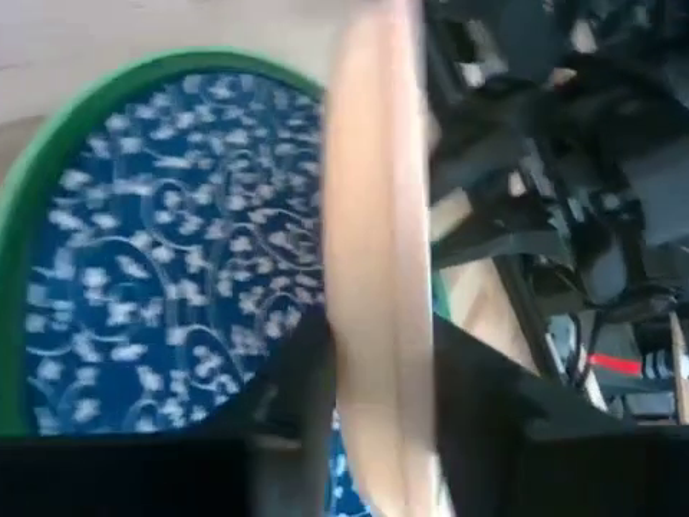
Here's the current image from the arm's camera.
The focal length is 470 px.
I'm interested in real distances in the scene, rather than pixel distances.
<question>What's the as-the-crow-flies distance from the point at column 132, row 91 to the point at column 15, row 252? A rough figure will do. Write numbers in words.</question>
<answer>sixty-four millimetres</answer>
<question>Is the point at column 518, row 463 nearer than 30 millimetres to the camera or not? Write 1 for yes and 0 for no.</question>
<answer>0</answer>
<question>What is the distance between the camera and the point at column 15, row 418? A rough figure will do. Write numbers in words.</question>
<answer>one hundred fourteen millimetres</answer>
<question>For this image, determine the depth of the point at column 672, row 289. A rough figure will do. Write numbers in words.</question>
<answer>four hundred three millimetres</answer>
